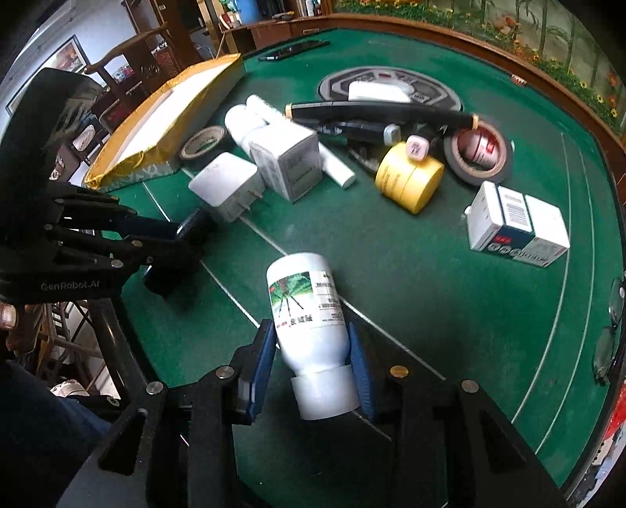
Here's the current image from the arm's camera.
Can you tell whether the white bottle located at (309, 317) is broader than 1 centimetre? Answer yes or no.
yes
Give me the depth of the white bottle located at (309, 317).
10.2 centimetres
